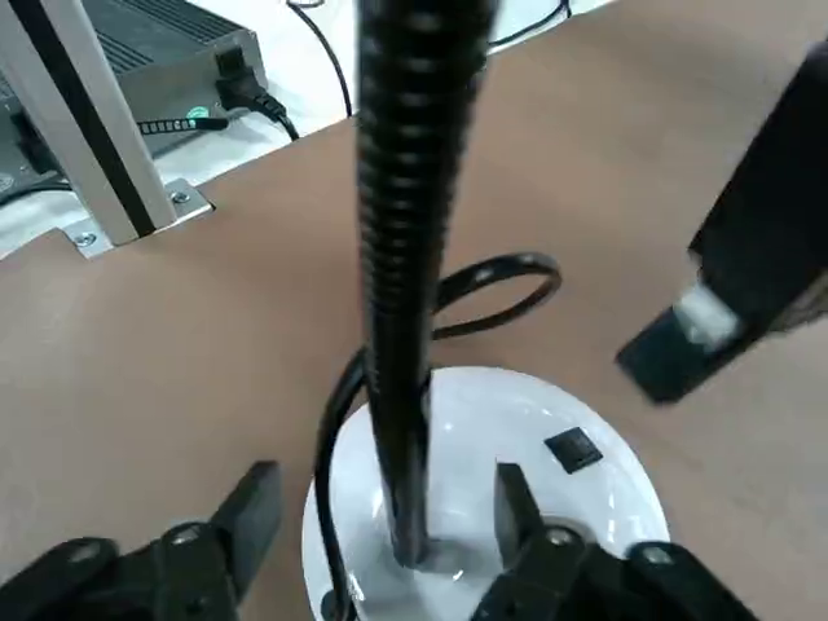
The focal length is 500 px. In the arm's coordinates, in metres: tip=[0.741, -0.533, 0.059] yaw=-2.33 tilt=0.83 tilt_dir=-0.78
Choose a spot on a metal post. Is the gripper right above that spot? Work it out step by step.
Metal post: pixel (78, 130)
Spot straight below the gripper: (389, 480)
Gap right in the image ≈ -0.165 m
Gap up in the image ≈ 0.172 m
Image right, in the arm's axes = (cos(yaw), sin(yaw)) = (cos(-2.33), sin(-2.33)) = (-0.688, -0.725)
Image up, in the arm's axes = (-sin(yaw), cos(yaw)) = (0.725, -0.688)
Move = gap right × image right + gap up × image up = -0.165 × (-0.688, -0.725) + 0.172 × (0.725, -0.688) = (0.238, 0.001) m
New position = tip + move = (0.741, -0.533) + (0.238, 0.001) = (0.979, -0.532) m
Length of the move = √(0.238² + 0.001²) = 0.238 m
Lined up (within 0.02 m)? 0.238 ≥ 0.02, so no
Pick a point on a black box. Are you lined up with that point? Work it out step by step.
Black box: pixel (170, 60)
Spot straight below the gripper: (389, 480)
Gap right in the image ≈ -0.176 m
Gap up in the image ≈ 0.317 m
Image right, in the arm's axes = (cos(yaw), sin(yaw)) = (cos(-2.33), sin(-2.33)) = (-0.688, -0.725)
Image up, in the arm's axes = (-sin(yaw), cos(yaw)) = (0.725, -0.688)
Move = gap right × image right + gap up × image up = -0.176 × (-0.688, -0.725) + 0.317 × (0.725, -0.688) = (0.351, -0.090) m
New position = tip + move = (0.741, -0.533) + (0.351, -0.090) = (1.092, -0.623) m
Length of the move = √(0.351² + (-0.090)²) = 0.362 m
Lined up (within 0.02 m)? 0.362 ≥ 0.02, so no
